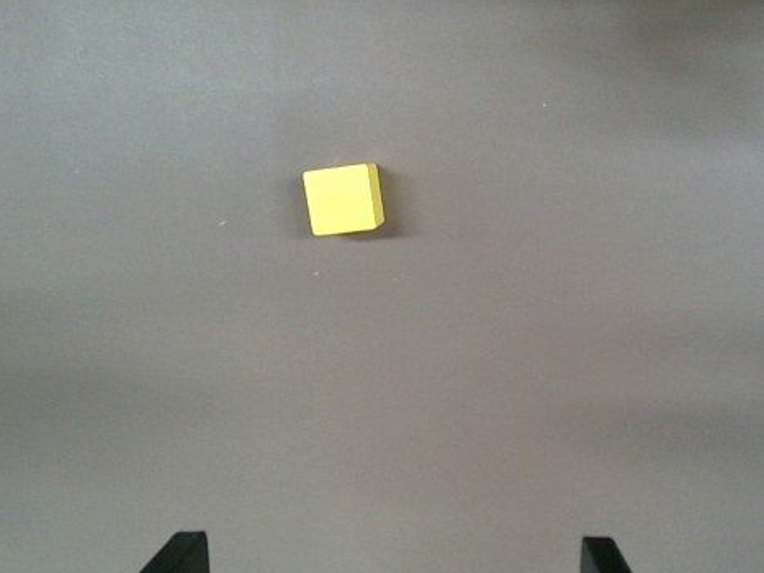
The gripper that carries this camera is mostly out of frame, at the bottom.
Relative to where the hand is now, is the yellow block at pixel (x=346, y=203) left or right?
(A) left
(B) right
A

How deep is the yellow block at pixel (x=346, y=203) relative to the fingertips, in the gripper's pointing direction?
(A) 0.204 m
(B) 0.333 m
B

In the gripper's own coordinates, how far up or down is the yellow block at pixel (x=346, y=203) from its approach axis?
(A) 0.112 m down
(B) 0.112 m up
B

